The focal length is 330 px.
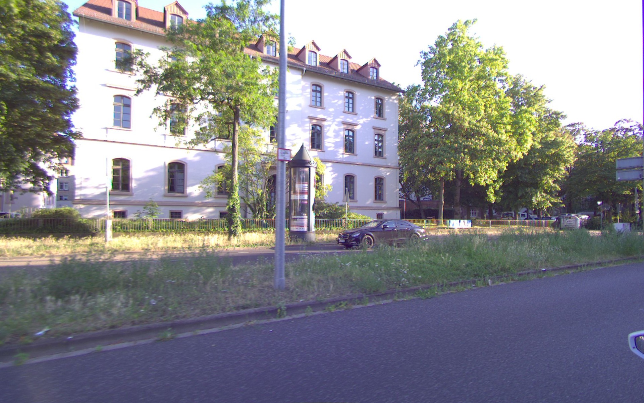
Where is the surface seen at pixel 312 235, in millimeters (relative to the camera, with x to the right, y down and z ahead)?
(-680, 1736, 18852)

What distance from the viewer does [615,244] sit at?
10.9m

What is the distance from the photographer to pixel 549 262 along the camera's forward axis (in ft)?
28.5

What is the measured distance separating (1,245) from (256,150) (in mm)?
14213

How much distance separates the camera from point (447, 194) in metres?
39.1

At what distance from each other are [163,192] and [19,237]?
9665mm

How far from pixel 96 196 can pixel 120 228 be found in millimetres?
4867

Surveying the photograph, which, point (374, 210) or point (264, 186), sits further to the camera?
point (374, 210)

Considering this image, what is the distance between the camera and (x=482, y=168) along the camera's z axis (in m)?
25.1

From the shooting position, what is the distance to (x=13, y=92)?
12086mm

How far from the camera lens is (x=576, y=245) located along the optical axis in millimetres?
11058

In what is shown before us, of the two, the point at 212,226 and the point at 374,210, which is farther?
the point at 374,210

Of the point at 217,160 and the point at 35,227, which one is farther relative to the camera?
the point at 217,160

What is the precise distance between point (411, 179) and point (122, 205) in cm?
2648

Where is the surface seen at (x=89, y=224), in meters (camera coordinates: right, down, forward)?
(-12.99, 1.09, 18.22)

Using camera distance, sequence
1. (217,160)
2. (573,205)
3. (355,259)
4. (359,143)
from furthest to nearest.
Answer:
(573,205) > (359,143) > (217,160) > (355,259)

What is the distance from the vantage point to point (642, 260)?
34.0ft

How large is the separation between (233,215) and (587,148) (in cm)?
4451

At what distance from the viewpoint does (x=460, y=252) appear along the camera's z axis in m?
8.48

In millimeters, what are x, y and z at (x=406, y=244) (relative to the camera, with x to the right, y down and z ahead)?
(2243, 1076, 9020)

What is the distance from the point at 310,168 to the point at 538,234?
11388mm

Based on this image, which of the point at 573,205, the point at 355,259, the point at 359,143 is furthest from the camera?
the point at 573,205

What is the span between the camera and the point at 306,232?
18.4 meters
